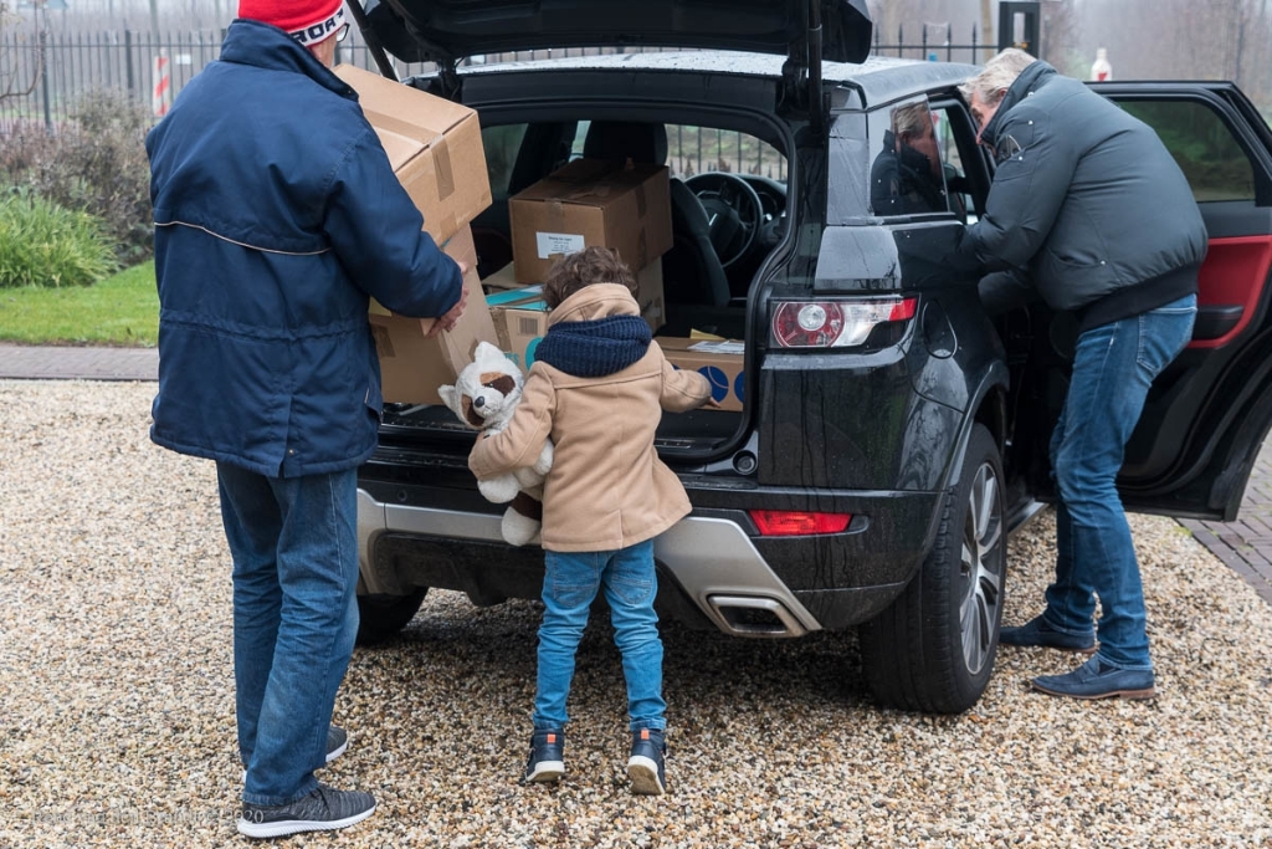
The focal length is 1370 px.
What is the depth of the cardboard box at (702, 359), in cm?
368.4
